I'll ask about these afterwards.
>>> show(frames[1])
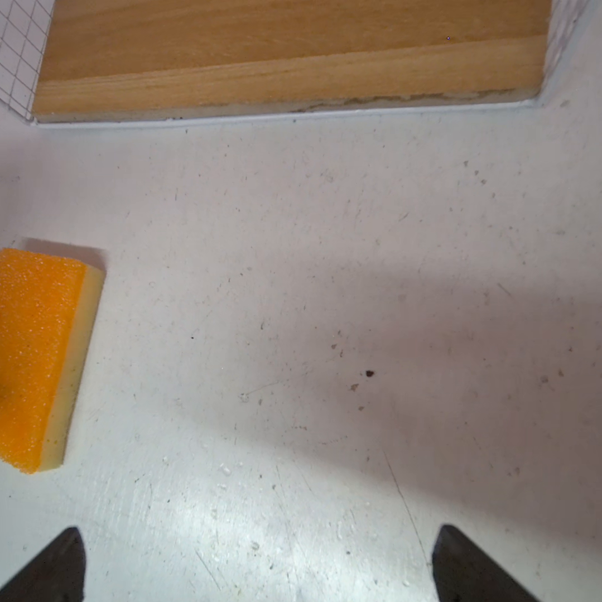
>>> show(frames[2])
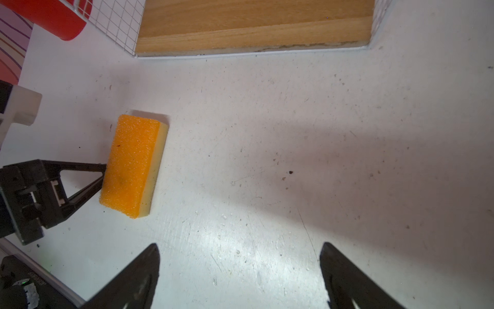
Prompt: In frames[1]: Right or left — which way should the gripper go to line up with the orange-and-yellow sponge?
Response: left

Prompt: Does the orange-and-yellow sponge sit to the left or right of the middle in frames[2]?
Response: left

